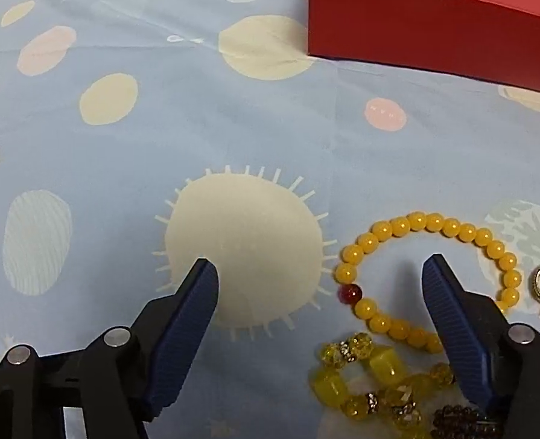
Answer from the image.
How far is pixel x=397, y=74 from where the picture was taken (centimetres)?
I'd say 16.3 centimetres.
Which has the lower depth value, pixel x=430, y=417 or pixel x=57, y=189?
Pixel x=430, y=417 is the nearer one.
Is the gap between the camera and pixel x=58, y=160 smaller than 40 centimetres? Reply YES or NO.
YES.
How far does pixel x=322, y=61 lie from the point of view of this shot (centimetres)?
The depth is 16.9 centimetres.
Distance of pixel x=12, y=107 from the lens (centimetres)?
Close to 17.4 centimetres.
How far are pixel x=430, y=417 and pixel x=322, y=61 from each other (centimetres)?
~16.3 centimetres
